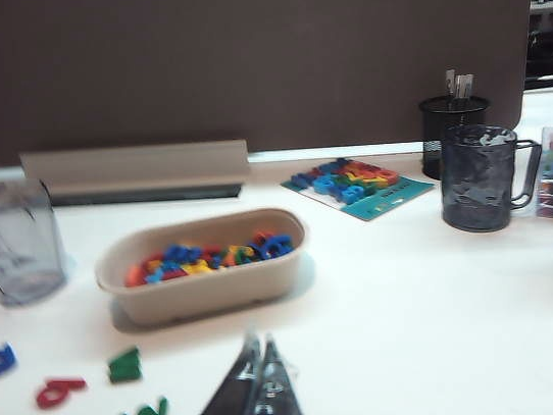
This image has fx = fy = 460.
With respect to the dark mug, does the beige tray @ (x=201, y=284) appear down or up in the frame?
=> down
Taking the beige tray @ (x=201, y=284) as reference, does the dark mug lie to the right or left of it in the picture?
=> right
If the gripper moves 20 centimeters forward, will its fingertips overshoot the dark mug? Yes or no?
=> no
